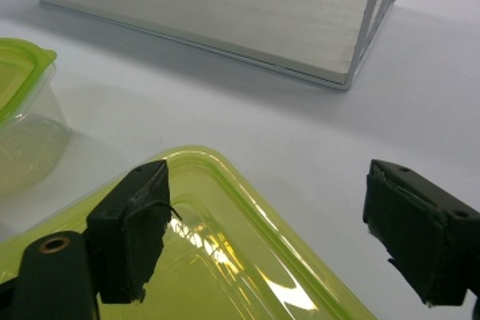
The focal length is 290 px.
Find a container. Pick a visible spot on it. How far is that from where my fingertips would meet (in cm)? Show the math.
Where the fingertips would meet: pixel (265, 178), depth ≈ 11.2 cm
Container: pixel (10, 114), depth ≈ 15.0 cm
Forward = object depth − fingertip depth = 15.0 − 11.2 = 3.8 cm
Right of the fingertips ≈ -12.9 cm
Down from the fingertips ≈ -3.1 cm
Total distance = √(forward² + right² + down²) = √(3.8² + (-12.9)² + (-3.1)²) = 13.8 cm
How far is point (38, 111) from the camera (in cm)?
24.5
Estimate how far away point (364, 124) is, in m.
0.212
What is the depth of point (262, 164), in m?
0.197
